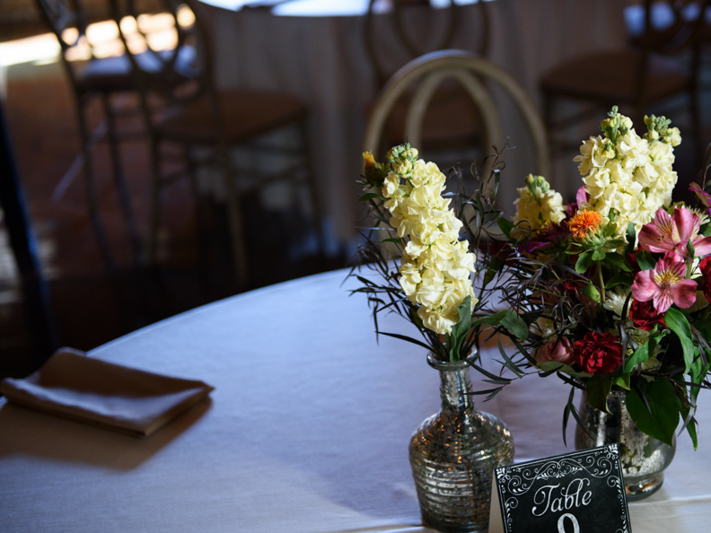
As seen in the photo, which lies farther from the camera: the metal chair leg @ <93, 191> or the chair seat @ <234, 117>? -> the metal chair leg
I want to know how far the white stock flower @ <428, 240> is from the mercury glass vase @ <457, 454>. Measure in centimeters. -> about 21.1 cm
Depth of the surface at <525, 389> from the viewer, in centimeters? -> about 137.0 cm
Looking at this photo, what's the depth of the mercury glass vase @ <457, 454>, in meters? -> about 1.130 m
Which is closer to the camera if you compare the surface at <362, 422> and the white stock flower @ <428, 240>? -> the white stock flower @ <428, 240>
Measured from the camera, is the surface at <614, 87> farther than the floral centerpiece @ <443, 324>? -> yes
